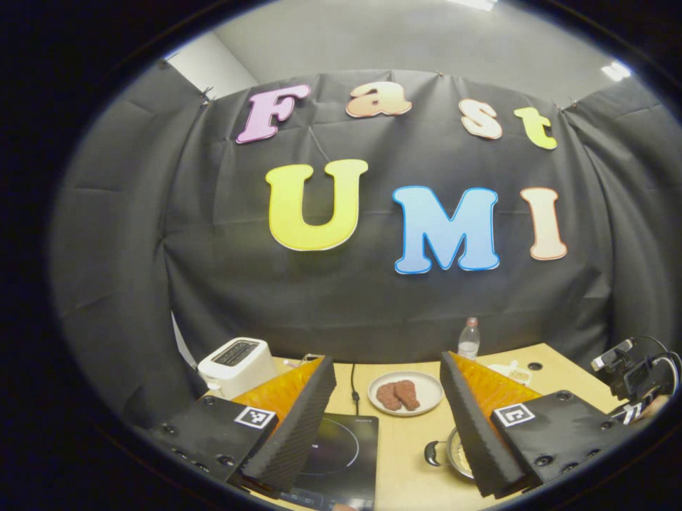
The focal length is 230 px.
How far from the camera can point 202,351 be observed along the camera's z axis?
0.861 m

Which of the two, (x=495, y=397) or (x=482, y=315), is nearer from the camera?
(x=495, y=397)

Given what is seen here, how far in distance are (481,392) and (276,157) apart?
2.883 ft

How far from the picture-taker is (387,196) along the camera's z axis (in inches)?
26.18

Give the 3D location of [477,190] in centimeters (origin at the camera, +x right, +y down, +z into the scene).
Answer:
(43.8, -24.9, 61.7)

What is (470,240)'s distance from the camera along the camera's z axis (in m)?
0.614

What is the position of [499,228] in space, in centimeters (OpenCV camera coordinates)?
(50.7, -10.5, 60.2)

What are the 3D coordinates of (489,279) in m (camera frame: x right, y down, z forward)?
(0.465, 0.089, 0.605)

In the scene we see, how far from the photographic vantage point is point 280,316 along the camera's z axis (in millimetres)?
736

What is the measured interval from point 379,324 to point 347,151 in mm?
664

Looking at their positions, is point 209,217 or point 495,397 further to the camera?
point 209,217

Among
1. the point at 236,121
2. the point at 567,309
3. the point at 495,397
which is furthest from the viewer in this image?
the point at 236,121

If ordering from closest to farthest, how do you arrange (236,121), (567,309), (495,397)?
(495,397) → (567,309) → (236,121)

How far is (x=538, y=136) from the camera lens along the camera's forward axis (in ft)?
1.942

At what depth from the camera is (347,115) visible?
0.731 metres

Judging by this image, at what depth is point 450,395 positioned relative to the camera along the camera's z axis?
0.314 feet

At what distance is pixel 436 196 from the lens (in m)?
0.649

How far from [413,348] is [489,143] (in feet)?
3.008

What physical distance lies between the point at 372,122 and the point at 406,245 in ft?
1.787

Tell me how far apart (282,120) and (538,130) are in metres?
1.171

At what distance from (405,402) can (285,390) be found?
54.0 cm

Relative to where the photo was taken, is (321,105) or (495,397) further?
(321,105)

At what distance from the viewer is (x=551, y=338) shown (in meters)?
0.571
